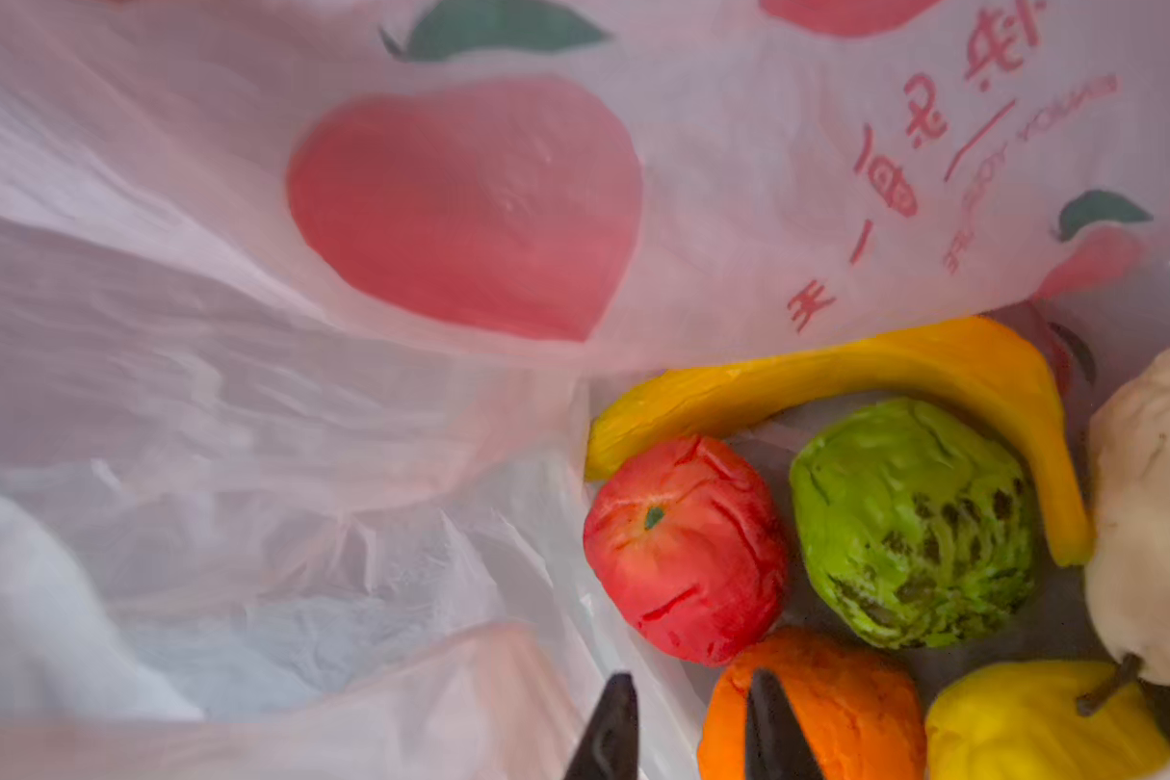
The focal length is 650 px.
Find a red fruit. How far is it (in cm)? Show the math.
Position in the image: (682, 532)
Edges: (614, 603), (771, 499)
Apparent span = √((771 − 614)² + (603 − 499)²) = 188 px
Physical span ≈ 6.0 cm
Distance = focal length × physical span / apparent span = 650 × 6.0 / 188 = 20.7 cm
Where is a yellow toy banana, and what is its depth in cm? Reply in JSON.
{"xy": [964, 363], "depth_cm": 20.5}
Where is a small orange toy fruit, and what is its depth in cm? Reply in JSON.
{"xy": [855, 700], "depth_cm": 19.7}
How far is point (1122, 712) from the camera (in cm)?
16.1
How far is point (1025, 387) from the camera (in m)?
0.195
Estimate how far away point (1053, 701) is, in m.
0.165
